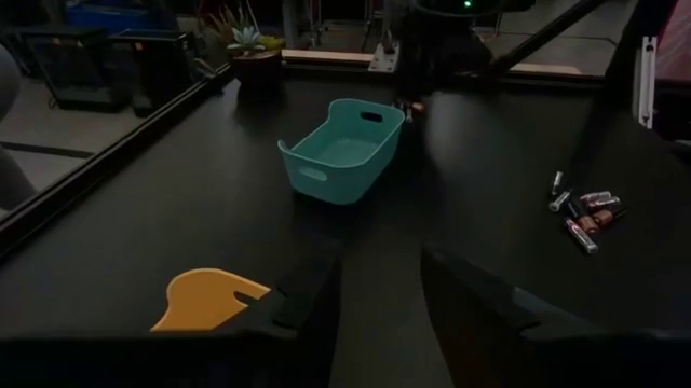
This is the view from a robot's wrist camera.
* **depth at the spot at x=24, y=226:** 0.348 metres
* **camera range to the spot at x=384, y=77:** 0.679 metres
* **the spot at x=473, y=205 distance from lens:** 0.386 metres
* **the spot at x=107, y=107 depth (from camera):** 2.459 metres
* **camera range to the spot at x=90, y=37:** 2.214 metres
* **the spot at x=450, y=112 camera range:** 0.570 metres
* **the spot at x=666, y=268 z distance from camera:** 0.315 metres
